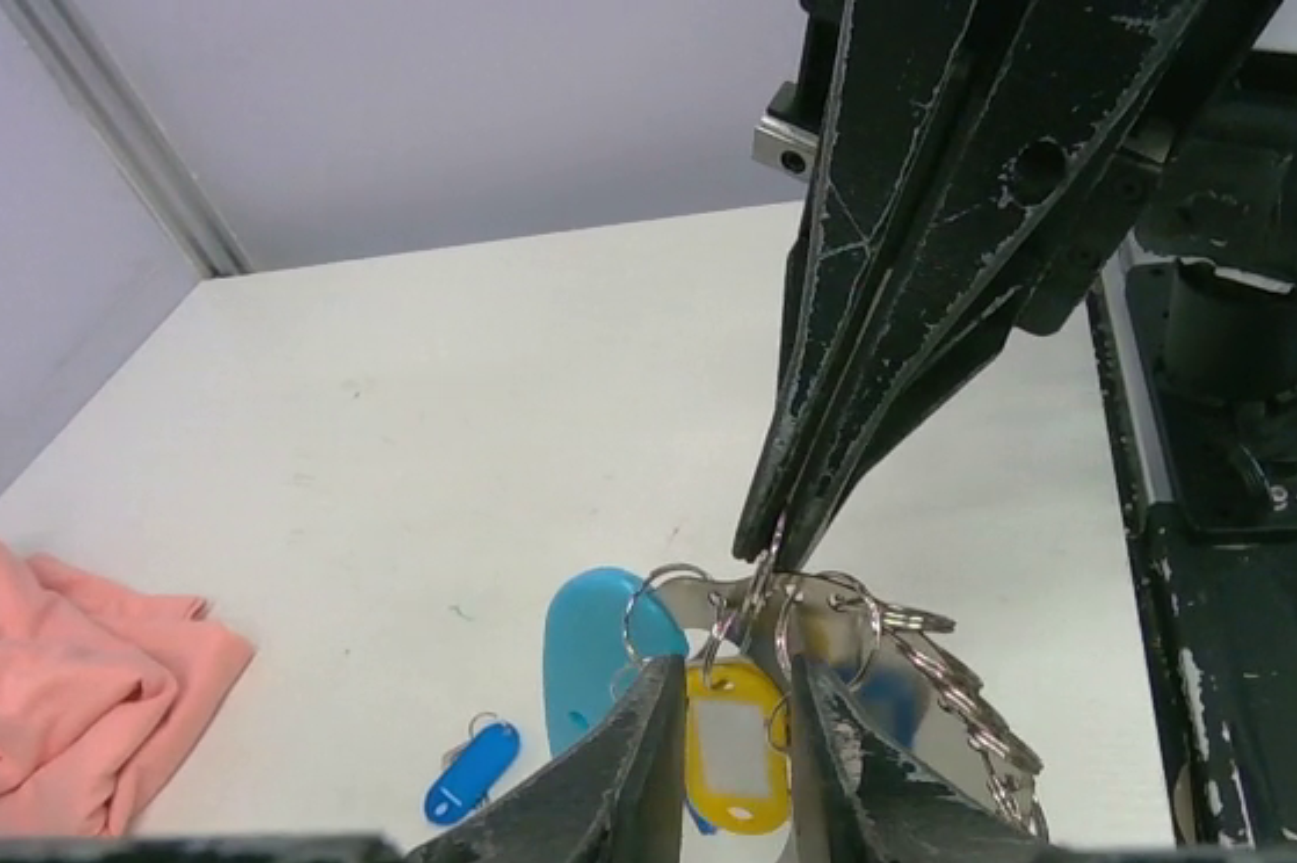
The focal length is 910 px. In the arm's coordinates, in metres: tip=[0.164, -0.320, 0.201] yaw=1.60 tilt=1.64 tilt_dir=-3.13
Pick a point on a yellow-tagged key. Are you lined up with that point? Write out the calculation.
Yellow-tagged key: at (734, 750)
Where the gripper would land if lowered straight down: (763, 734)
Gap right in the picture ≈ -0.006 m
Gap up in the picture ≈ 0.000 m
Picture right, in the arm's axes = (cos(yaw), sin(yaw)) = (cos(1.60), sin(1.60)) = (-0.029, 1.000)
Picture up, in the arm's axes = (-sin(yaw), cos(yaw)) = (-1.000, -0.029)
Move = gap right × picture right + gap up × picture up = -0.006 × (-0.029, 1.000) + 0.000 × (-1.000, -0.029) = (0.000, -0.006) m
Goal = tip + move = (0.164, -0.320) + (0.000, -0.006) = (0.164, -0.326) m
Length of the move = √(0.000² + (-0.006)²) = 0.006 m
Lined up (within 0.02 m)? 0.006 < 0.02, so yes
